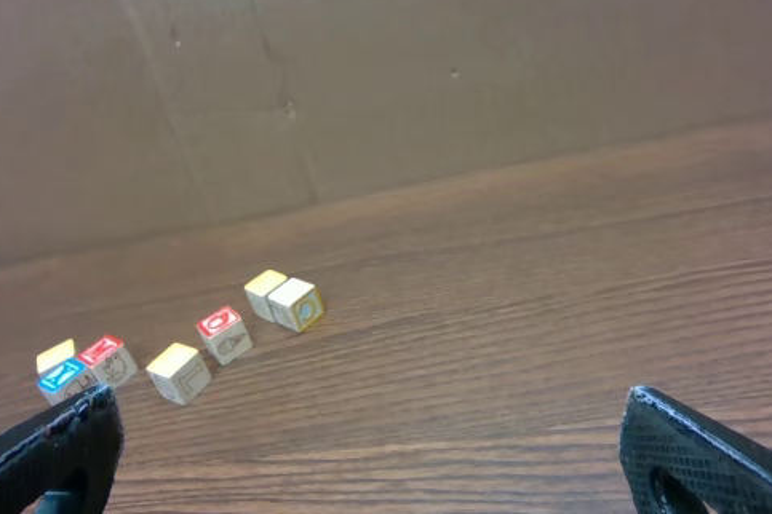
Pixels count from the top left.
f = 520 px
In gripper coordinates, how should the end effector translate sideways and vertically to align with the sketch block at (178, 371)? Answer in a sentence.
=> The sideways and vertical offset from the gripper's axis to the sketch block at (178, 371) is 14.1 centimetres left and 18.5 centimetres down.
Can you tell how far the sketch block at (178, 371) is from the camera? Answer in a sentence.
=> From where the picture was taken, the sketch block at (178, 371) is about 38.0 centimetres away.
